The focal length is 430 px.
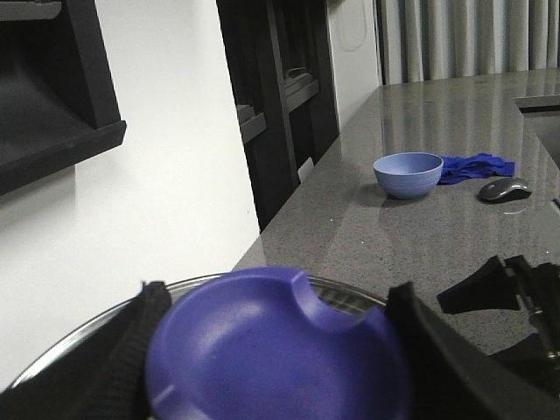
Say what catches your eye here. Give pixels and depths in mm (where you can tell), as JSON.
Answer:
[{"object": "grey counter", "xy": [420, 237], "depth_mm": 768}, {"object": "computer mouse", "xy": [505, 187], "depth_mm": 844}, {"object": "blue lid knob", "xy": [278, 351], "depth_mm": 92}, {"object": "blue cloth", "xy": [477, 165], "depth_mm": 979}, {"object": "blue bowl", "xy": [409, 173]}]

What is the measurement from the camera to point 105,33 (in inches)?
18.49

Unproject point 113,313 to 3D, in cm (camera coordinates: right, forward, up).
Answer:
(-7.4, 19.1, -5.3)

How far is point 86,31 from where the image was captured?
14.35 inches

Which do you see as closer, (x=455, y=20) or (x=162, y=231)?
(x=162, y=231)

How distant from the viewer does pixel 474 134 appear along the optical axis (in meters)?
1.29

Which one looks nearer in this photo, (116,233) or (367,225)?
(116,233)

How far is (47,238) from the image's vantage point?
1.344 feet

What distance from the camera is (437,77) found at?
91.03 inches

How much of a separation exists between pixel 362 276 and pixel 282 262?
144mm

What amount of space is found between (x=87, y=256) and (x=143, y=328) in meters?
0.41

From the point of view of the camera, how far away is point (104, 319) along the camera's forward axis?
18.7 centimetres

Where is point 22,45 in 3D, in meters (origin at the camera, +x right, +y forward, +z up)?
(-0.218, 0.367, 0.124)

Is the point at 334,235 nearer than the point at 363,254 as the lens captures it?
No

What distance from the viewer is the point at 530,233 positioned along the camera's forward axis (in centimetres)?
73.3

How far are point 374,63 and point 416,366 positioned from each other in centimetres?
243.2

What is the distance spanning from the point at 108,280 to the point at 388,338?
451 millimetres

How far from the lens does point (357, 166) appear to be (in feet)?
3.82
